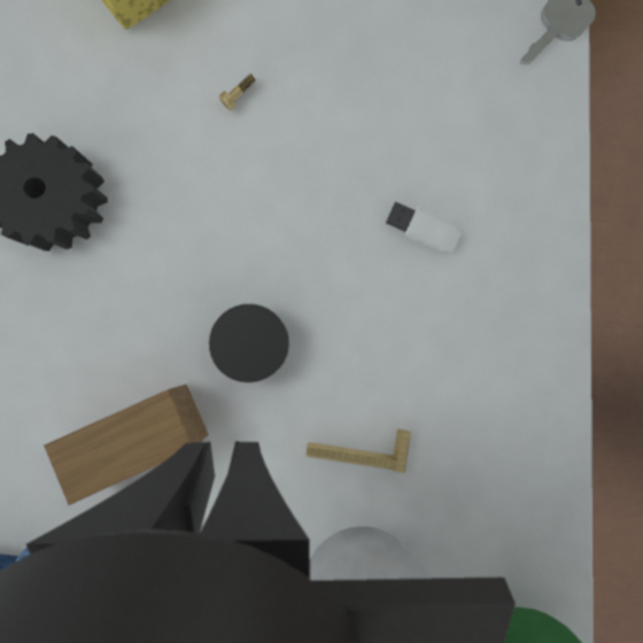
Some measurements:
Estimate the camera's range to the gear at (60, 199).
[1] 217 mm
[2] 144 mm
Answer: 1
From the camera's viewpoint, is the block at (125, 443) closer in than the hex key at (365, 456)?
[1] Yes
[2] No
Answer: 1
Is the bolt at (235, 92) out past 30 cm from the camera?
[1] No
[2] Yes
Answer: 1
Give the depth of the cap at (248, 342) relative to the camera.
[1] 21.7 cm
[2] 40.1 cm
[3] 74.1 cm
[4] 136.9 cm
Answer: 1
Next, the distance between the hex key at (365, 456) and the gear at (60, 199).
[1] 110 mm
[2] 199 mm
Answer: 2
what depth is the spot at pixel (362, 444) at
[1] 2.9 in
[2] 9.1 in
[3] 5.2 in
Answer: 2
